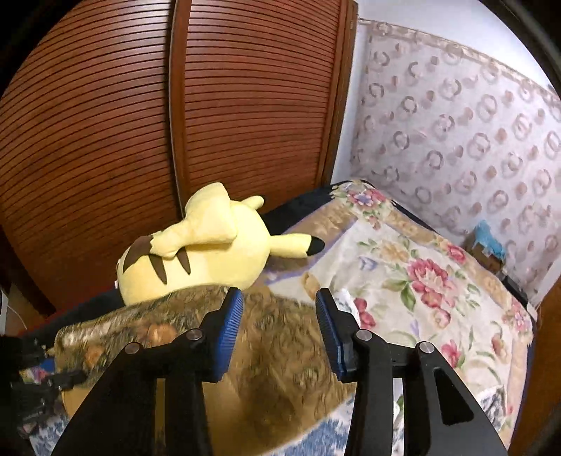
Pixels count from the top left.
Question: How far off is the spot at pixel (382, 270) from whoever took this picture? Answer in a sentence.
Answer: That's 26.1 inches.

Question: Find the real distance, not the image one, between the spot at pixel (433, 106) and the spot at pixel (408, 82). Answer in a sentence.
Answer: It comes to 10.1 inches.

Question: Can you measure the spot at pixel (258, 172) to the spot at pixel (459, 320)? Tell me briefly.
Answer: Approximately 36.0 inches.

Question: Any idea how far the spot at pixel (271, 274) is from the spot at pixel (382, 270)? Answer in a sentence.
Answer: I get 14.7 inches.

